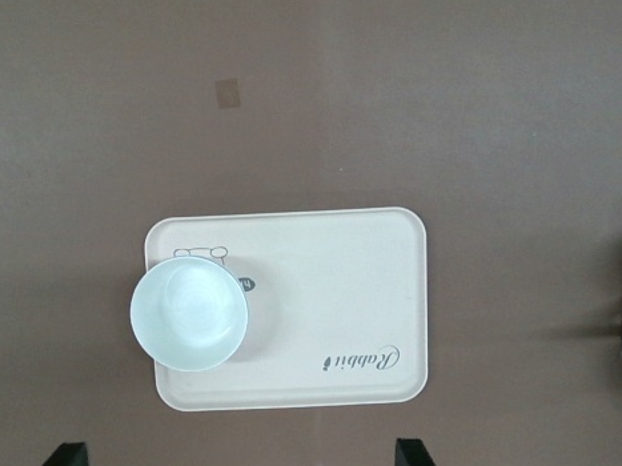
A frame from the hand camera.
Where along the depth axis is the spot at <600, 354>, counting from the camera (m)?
0.60 metres

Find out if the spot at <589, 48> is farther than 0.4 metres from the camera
yep

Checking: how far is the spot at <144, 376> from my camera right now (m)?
0.57 metres

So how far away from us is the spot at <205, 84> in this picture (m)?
0.55 metres

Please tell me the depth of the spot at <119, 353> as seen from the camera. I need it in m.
0.57 metres

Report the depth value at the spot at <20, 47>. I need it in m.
0.54 metres

